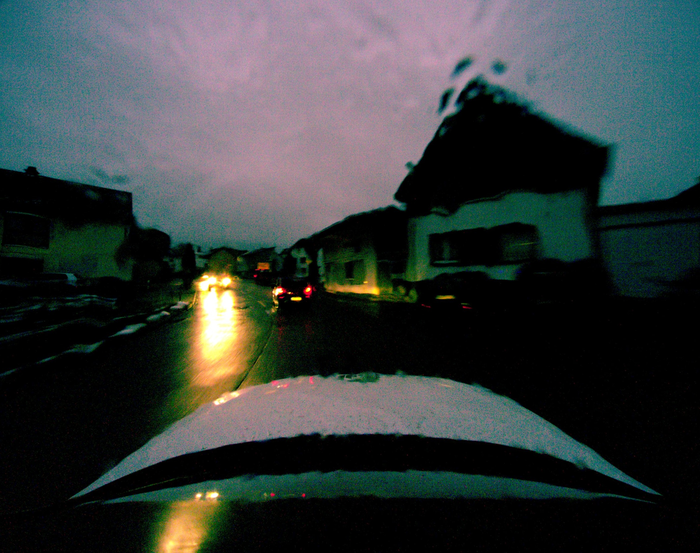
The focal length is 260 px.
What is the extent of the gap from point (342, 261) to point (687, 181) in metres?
16.2

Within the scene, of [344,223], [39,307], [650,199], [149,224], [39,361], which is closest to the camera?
[39,361]

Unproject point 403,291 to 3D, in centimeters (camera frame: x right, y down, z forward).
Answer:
(271, 93, 1470)

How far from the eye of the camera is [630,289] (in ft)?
27.3

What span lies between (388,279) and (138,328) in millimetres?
11630

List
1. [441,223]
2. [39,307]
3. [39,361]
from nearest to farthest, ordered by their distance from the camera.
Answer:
[39,361] → [39,307] → [441,223]

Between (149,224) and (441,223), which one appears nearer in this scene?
(441,223)

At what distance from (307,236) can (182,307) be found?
14.6m

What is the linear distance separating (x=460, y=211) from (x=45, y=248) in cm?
2722

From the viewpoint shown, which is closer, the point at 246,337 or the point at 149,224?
the point at 246,337

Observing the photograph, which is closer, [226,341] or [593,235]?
[226,341]

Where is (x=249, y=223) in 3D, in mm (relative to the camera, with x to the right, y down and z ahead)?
(-17850, -8495, 44268)

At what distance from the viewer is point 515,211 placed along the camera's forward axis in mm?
10345

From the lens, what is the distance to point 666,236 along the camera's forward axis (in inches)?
309

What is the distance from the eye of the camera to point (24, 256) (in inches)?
694

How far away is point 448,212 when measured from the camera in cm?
1218

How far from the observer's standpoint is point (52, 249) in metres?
18.5

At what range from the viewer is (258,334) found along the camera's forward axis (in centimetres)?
705

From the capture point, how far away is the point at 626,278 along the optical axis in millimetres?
8385

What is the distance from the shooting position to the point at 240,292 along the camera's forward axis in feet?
146

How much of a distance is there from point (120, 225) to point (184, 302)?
45.2 feet

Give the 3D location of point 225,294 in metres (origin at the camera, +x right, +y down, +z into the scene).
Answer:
(-12.63, 1.92, 25.62)

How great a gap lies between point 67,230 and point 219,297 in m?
11.4
